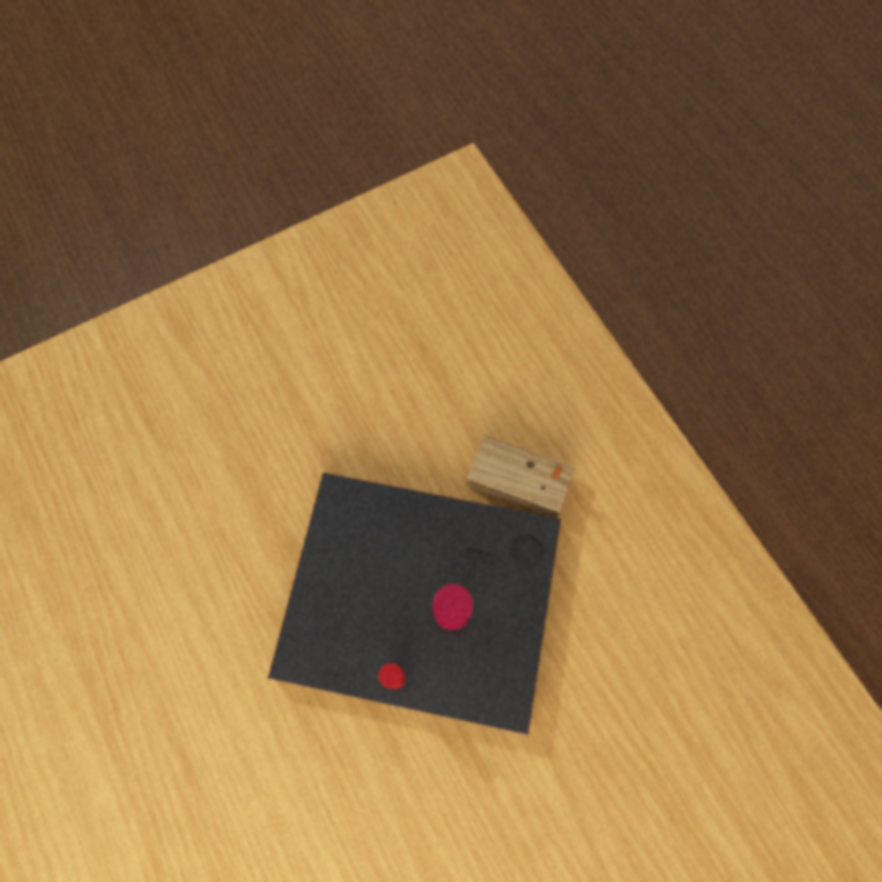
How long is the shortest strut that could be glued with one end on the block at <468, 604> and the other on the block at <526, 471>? 5 mm.
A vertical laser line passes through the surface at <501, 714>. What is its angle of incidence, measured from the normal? 0 deg.
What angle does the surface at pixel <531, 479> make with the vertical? 89 deg.
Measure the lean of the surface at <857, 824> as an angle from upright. 90 deg.
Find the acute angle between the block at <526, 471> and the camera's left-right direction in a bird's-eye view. 21 deg.
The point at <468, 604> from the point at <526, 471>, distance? 132 mm.
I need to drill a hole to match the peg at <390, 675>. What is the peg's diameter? 16 mm.
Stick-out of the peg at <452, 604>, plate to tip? 40 mm.
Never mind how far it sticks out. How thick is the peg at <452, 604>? 30 mm.
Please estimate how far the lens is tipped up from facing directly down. 19 deg.
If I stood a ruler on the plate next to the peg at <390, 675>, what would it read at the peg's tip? 58 mm.
